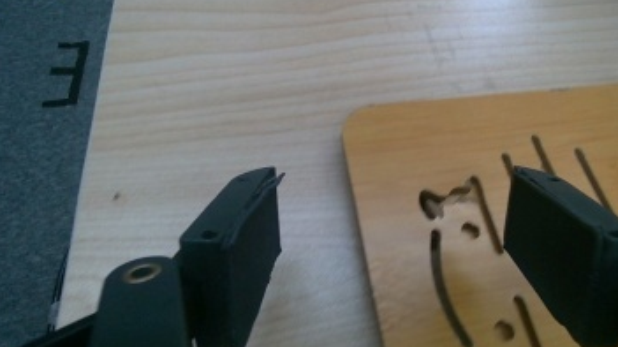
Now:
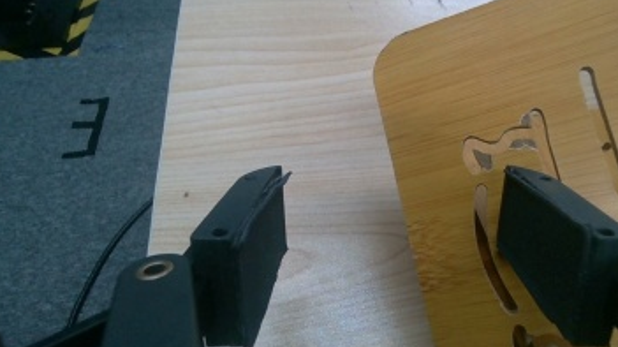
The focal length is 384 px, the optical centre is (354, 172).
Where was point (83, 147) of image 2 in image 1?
[64, 95]
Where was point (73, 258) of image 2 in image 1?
[59, 210]
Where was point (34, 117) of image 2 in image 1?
[9, 61]
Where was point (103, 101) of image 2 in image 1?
[82, 45]
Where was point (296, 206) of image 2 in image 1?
hidden
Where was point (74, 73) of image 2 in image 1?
[50, 13]
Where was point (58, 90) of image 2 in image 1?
[34, 32]
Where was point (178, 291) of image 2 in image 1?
on the gripper
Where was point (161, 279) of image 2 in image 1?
on the gripper
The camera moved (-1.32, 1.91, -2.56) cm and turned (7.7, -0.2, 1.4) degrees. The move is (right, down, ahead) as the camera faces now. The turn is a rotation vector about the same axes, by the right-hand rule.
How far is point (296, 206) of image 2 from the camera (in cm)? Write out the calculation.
Same point in image 1: hidden, so can't triangulate
Depth ~ 15.8 cm
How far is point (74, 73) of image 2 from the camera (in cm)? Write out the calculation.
Same point in image 1: (50, 13)
Lens distortion: small
Corrected for the turn = (50, 13) rotated by (-7.7, 0.2, -1.4) degrees = (62, 78)
Shift in x = 62 - 74 = -12 px
Pixels from centre = 62 - 354 = -292 px
Depth = (focal length * move right - pixels from centre * move ahead) / shift = (384 * (-1.32) - (-292) * (-2.56)) / (-12) = (-506.88 - 747.52) / (-12) = -1254.4 / (-12) = 104.5 cm
